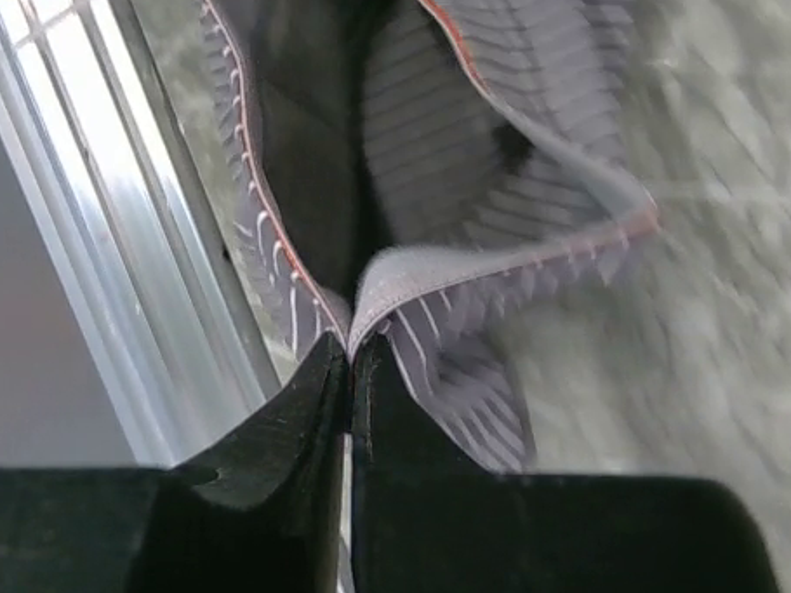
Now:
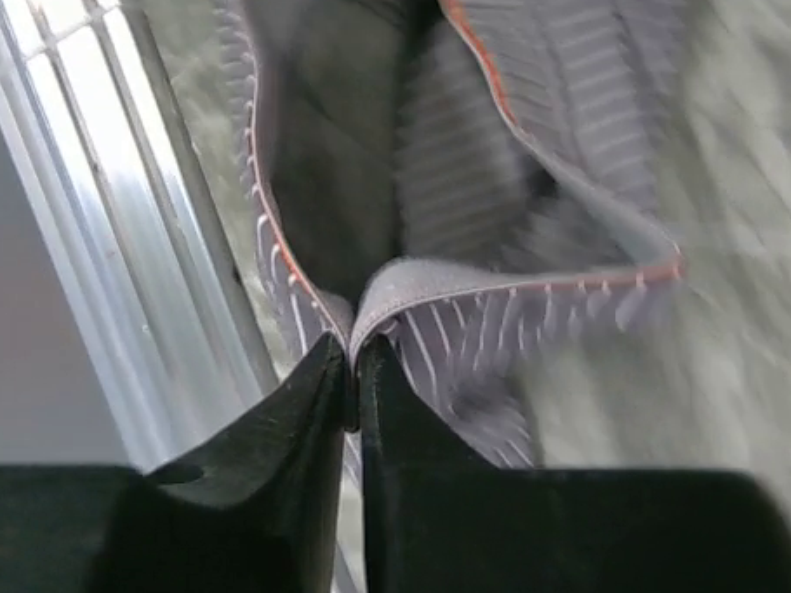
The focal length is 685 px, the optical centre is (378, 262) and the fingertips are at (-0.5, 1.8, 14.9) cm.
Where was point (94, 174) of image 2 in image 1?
[85, 160]
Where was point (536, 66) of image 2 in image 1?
[498, 29]
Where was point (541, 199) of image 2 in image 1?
[514, 160]
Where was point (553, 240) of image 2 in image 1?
[527, 198]
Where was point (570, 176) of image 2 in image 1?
[543, 136]
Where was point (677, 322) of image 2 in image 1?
[651, 272]
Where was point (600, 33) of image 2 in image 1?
out of view
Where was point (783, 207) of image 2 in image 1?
[750, 160]
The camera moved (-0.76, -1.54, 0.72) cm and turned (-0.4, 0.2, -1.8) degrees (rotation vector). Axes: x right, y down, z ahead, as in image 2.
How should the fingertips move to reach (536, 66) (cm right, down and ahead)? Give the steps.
Same point in image 1: (498, 29)
Lens distortion: small
With the camera's turn undone = (498, 29) rotated by (0.4, -0.2, 1.8) degrees = (503, 28)
Parallax in y = 28 − 66 = -38 px
Pixels from centre = 28 − 262 = -234 px
Depth = (focal length × move down − pixels from centre × move ahead) / parallax = (685 × (-1.54) − (-234) × 0.72) / (-38) = (-1054.9 − (-168.48)) / (-38) = -886.42 / (-38) = 23.3 cm
Right of the camera = (x − centre x) × depth / focal length = (536 − 378) × 23.3 / 685 = 5.4 cm
Down from the camera = (y − centre y) × depth / focal length = (66 − 262) × 23.3 / 685 = -6.7 cm
From the fingertips = (right, down, depth) − fingertips = (5.4, -6.7, 23.3) − (-0.5, 1.8, 14.9) = (5.9, -8.5, 8.4) cm
Between the fingers? no
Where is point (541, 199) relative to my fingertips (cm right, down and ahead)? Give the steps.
Same point in image 1: (514, 160)
Lens distortion: small
With the camera's turn undone = (514, 160) rotated by (0.4, -0.2, 1.8) degrees = (515, 159)
Parallax in y = 159 − 199 = -40 px
Pixels from centre = 159 − 262 = -103 px
Depth = (focal length × move down − pixels from centre × move ahead) / parallax = (685 × (-1.54) − (-103) × 0.72) / (-40) = (-1054.9 − (-74.16)) / (-40) = -980.74 / (-40) = 24.5 cm
Right of the camera = (x − centre x) × depth / focal length = (541 − 378) × 24.5 / 685 = 5.8 cm
Down from the camera = (y − centre y) × depth / focal length = (199 − 262) × 24.5 / 685 = -2.3 cm
From the fingertips = (right, down, depth) − fingertips = (5.8, -2.3, 24.5) − (-0.5, 1.8, 14.9) = (6.3, -4.1, 9.6) cm
Between the fingers? no
